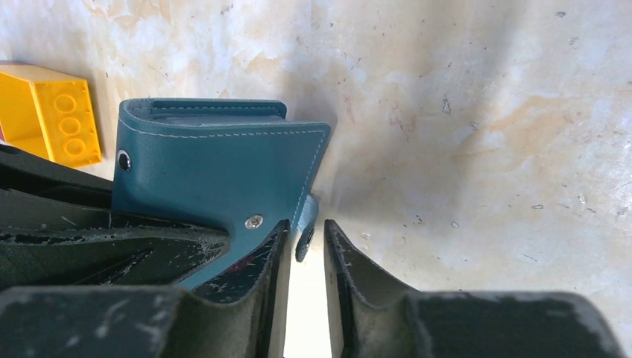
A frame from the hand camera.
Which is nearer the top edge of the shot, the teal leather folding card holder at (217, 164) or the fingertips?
the teal leather folding card holder at (217, 164)
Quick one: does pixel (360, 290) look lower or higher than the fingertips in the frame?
lower
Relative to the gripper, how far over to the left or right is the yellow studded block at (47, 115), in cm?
left: 18.0 cm
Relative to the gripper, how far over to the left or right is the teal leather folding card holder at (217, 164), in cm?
left: 3.1 cm
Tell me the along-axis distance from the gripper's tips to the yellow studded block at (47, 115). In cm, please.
9.5 cm
